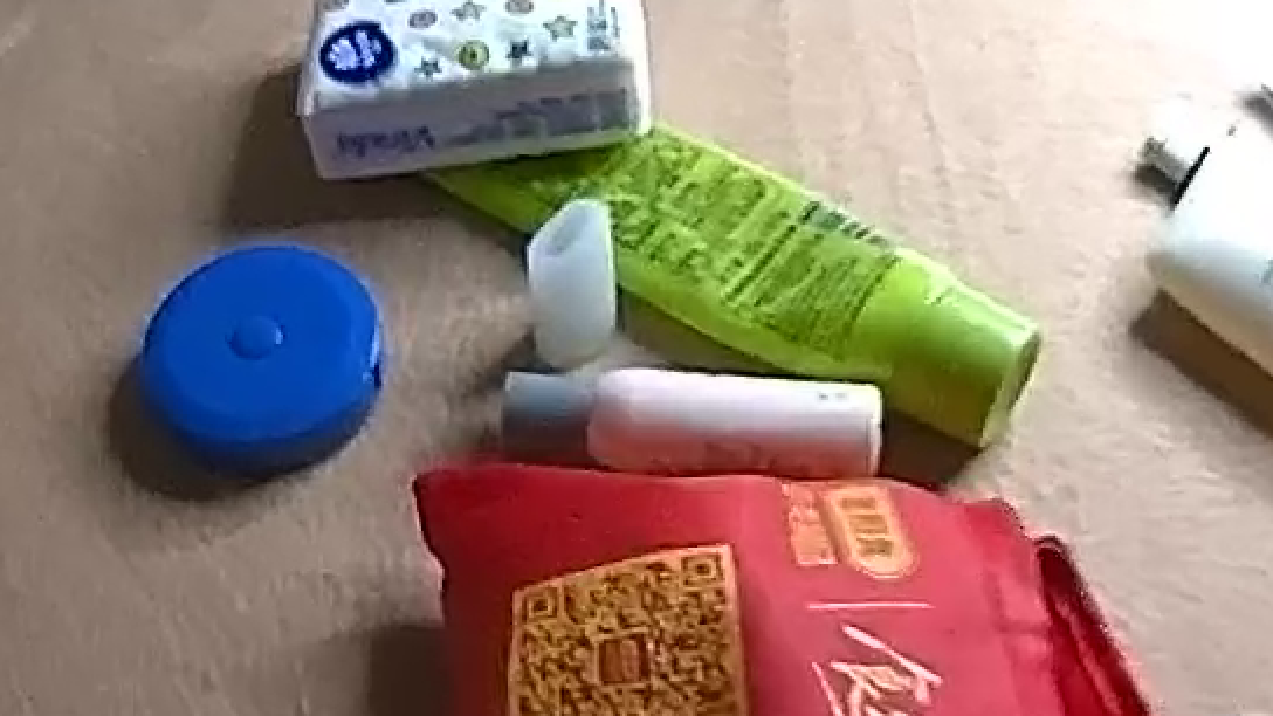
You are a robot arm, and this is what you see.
If the photo were rotated 90 degrees clockwise, would the blue cap at (260, 359) appear below or above the green tube at (742, 253)?
Answer:
Above.
To slide the blue cap at (260, 359) toward the centre of the photo, which side of it should I push, left or right?
Answer:
Left.
